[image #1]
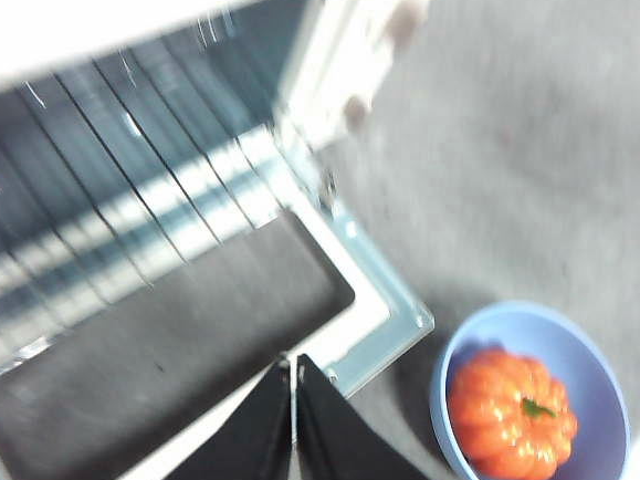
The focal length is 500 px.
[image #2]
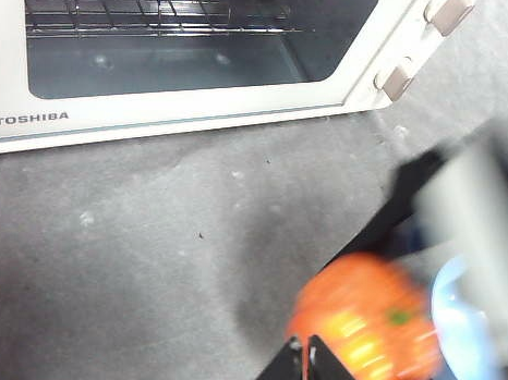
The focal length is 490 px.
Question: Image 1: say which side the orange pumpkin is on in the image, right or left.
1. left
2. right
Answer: 2. right

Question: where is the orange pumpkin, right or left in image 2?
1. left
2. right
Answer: 2. right

